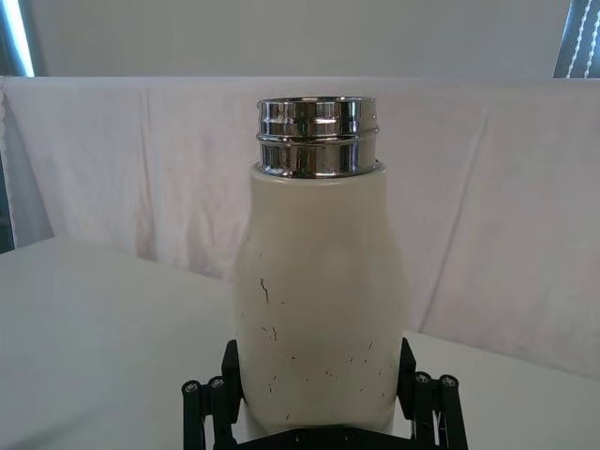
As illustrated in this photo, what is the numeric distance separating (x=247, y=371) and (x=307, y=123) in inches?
3.82

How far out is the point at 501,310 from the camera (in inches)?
18.68

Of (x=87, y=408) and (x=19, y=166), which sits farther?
(x=19, y=166)

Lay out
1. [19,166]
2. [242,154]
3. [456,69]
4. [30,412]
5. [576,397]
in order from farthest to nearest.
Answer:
[19,166] > [456,69] > [242,154] > [576,397] > [30,412]

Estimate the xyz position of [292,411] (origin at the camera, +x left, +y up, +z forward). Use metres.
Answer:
(0.004, -0.068, 0.139)

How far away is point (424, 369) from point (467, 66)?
0.505 metres

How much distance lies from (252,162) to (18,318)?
15.11 inches

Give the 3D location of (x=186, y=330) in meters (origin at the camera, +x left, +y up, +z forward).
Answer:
(0.149, -0.127, 0.468)

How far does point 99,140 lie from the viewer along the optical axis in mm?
711

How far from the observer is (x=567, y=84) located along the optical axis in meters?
0.388

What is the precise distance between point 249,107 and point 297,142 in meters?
0.473

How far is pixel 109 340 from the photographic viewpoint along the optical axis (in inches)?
17.47

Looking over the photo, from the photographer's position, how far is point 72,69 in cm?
106.3

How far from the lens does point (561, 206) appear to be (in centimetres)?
41.5

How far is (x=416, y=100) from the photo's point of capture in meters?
0.447

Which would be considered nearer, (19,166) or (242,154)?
(242,154)

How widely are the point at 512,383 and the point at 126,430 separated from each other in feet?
1.267

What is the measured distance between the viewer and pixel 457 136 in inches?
17.24

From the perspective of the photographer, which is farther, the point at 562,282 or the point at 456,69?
the point at 456,69

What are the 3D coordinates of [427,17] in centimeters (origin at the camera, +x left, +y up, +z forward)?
(-21.1, 36.1, 61.8)

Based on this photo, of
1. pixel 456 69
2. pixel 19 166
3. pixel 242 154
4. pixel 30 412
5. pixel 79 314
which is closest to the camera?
pixel 30 412

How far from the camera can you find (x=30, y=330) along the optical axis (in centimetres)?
45.8

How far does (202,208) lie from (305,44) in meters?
0.386
